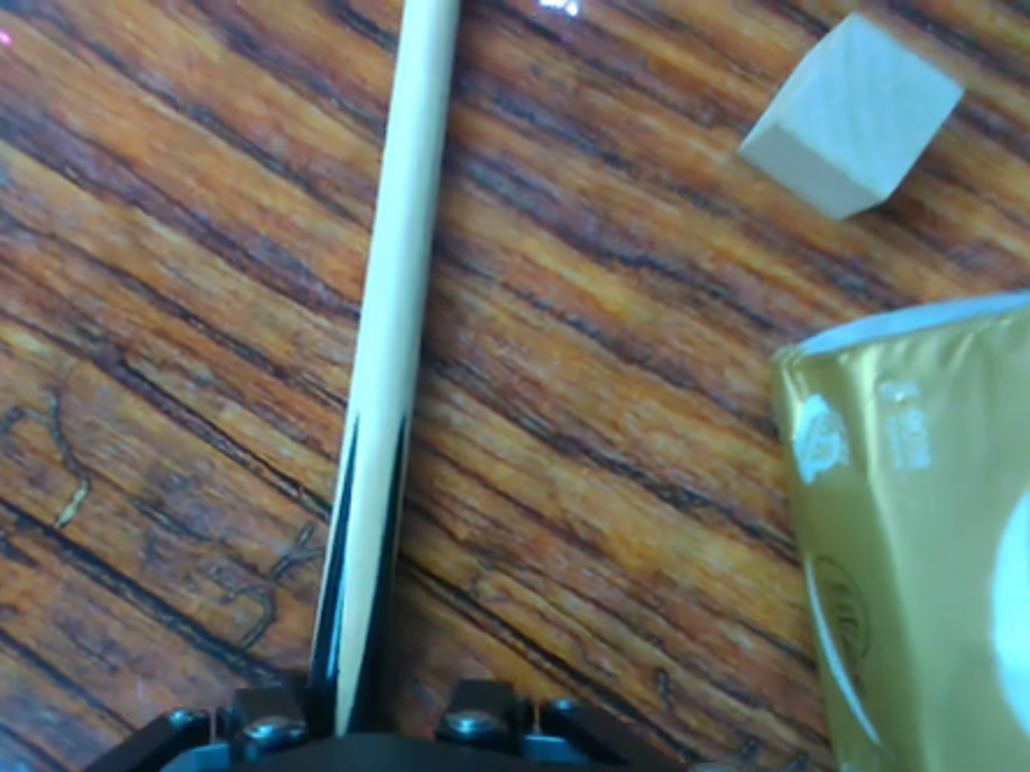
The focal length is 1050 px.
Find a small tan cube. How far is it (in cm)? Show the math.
Location: (845, 129)
Edge pixels: (791, 78), (912, 164)
Span in the image = sqrt((912 - 791)^2 + (164 - 78)^2) = 148 px
True span ≈ 3.2 cm
Distance from the camera = focal length * true span / span in the image = 1050 * 3.2 / 148 = 22.7 cm
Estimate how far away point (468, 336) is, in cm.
26.3
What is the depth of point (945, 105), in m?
0.229
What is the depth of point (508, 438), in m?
0.263
